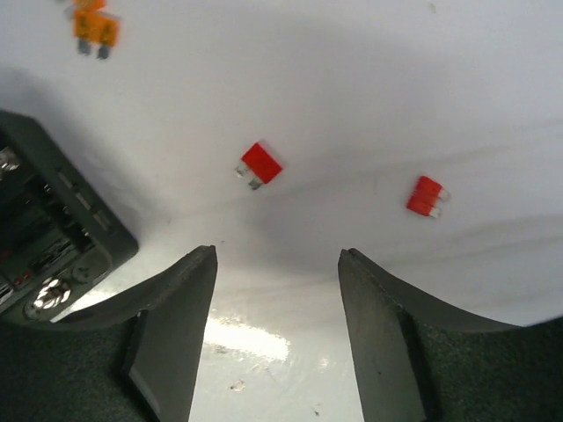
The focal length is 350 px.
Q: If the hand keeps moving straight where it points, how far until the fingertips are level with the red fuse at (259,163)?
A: About 5.0 centimeters along the axis.
